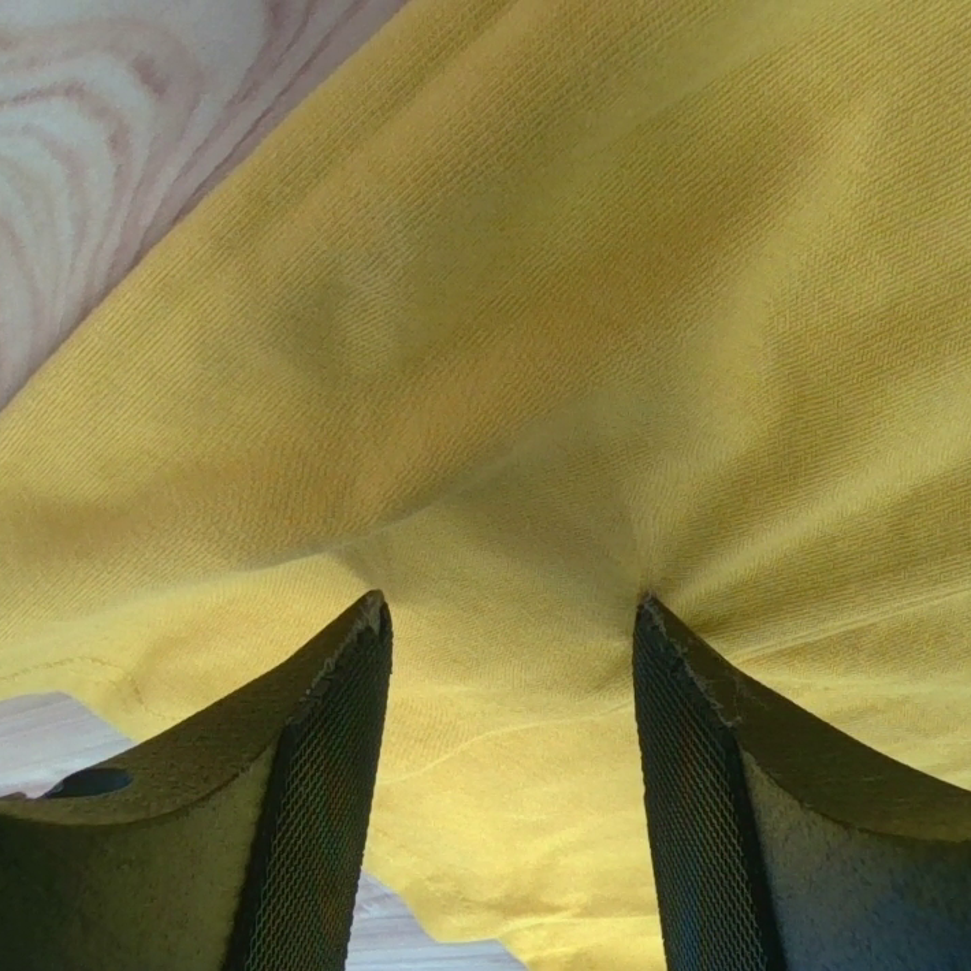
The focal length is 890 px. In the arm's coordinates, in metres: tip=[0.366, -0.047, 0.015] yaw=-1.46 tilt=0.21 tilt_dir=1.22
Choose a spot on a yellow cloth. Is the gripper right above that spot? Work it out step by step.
Yellow cloth: pixel (821, 312)
Going straight down, the gripper lands at: (511, 607)
Error right in the picture ≈ 0.036 m
Error up in the picture ≈ 0.062 m
Picture right, in the arm's axes = (cos(yaw), sin(yaw)) = (cos(-1.46), sin(-1.46)) = (0.111, -0.994)
Picture up, in the arm's axes = (-sin(yaw), cos(yaw)) = (0.994, 0.111)
Move = error right × picture right + error up × picture up = 0.036 × (0.111, -0.994) + 0.062 × (0.994, 0.111) = (0.066, -0.029) m
Target = tip + move = (0.366, -0.047) + (0.066, -0.029) = (0.432, -0.076) m
Length of the move = √(0.066² + (-0.029)²) = 0.072 m
Lined up (within 0.02 m)? 0.072 ≥ 0.02, so no
